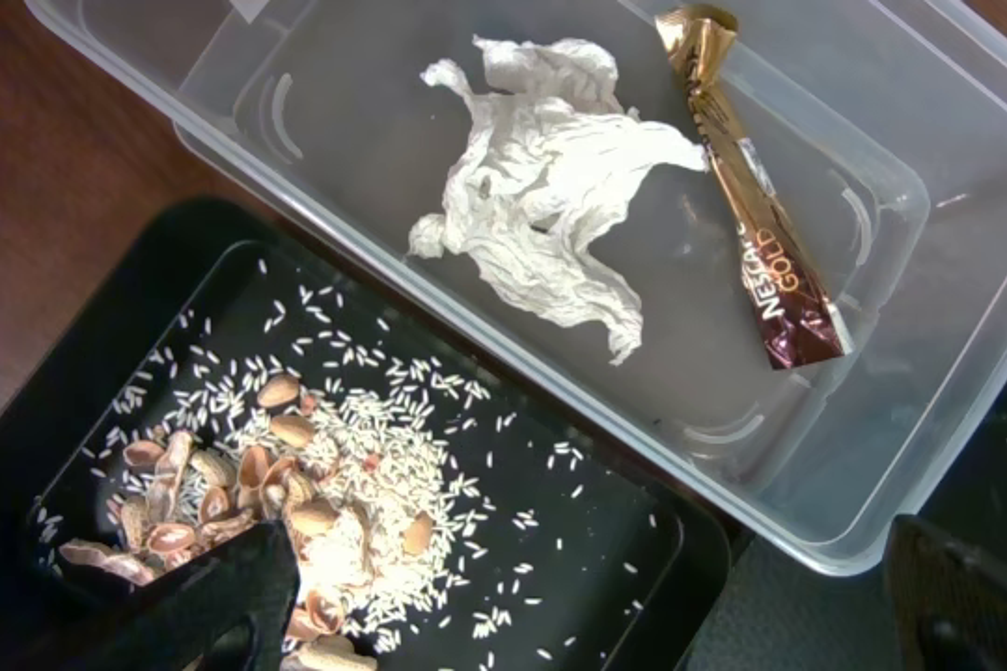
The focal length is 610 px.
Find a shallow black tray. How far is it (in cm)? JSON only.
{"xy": [189, 273], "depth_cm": 26.4}
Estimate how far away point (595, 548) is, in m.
0.28
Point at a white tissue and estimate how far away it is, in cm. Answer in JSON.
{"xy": [562, 155], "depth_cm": 24.2}
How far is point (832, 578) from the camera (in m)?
0.29
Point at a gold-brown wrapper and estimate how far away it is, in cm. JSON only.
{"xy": [802, 328], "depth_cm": 27.1}
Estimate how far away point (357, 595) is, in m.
0.26
